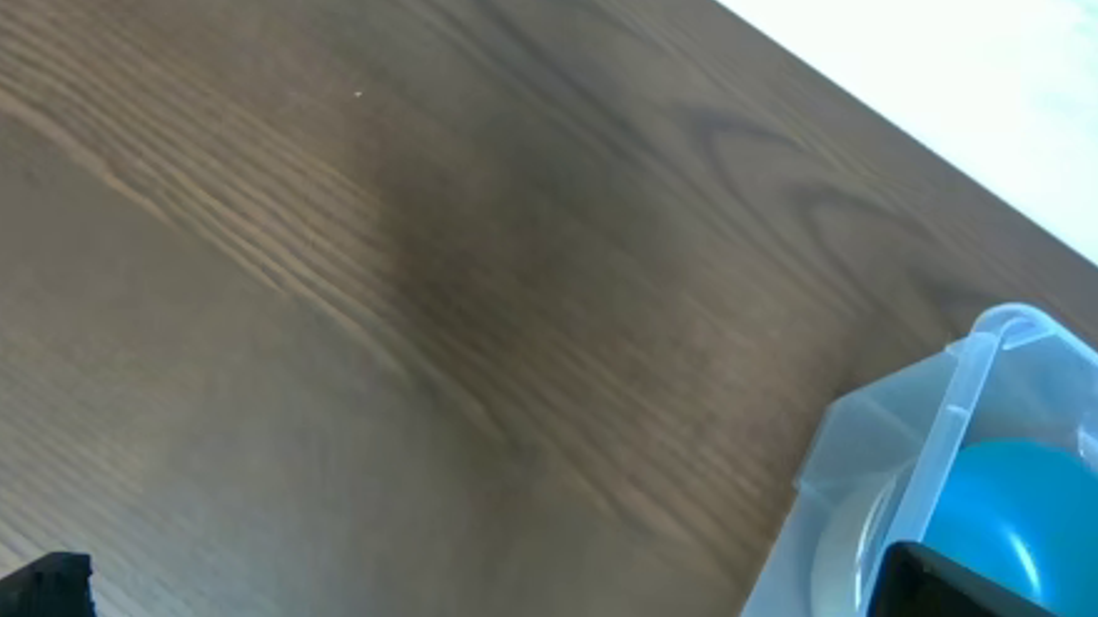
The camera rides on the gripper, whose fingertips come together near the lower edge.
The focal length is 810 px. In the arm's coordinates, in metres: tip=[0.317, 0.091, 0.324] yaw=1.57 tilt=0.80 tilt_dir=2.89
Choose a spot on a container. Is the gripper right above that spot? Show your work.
Container: at (1019, 380)
Where the gripper would land: (294, 567)
Gap right in the picture ≈ 0.349 m
Gap up in the picture ≈ 0.092 m
Picture right, in the arm's axes = (cos(yaw), sin(yaw)) = (cos(1.57), sin(1.57)) = (0.001, 1.000)
Picture up, in the arm's axes = (-sin(yaw), cos(yaw)) = (-1.000, 0.001)
Move = gap right × picture right + gap up × picture up = 0.349 × (0.001, 1.000) + 0.092 × (-1.000, 0.001) = (-0.092, 0.349) m
New position = tip + move = (0.317, 0.091) + (-0.092, 0.349) = (0.225, 0.440) m
Distance to move = √((-0.092)² + 0.349²) = 0.361 m
Lined up (within 0.02 m)? 0.361 ≥ 0.02, so no
